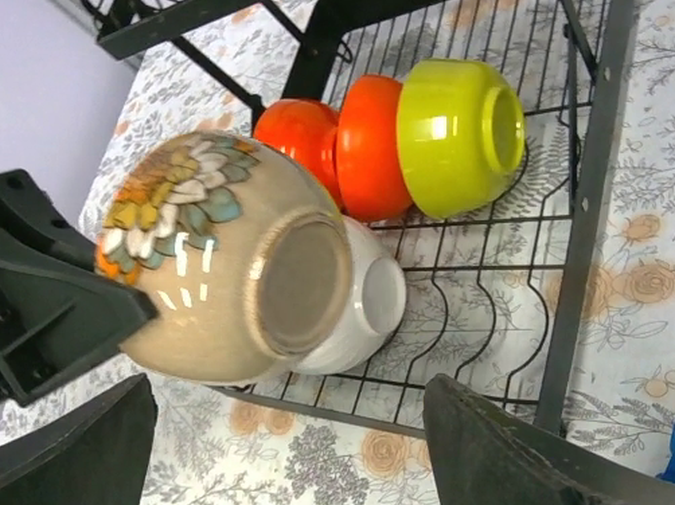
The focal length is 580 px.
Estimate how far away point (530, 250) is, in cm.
41.4
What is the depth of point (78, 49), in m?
0.946
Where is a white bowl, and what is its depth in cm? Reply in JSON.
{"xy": [370, 318], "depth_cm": 38.1}
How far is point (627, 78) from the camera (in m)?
0.418
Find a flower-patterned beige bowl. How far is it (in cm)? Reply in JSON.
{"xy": [223, 238], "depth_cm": 20.4}
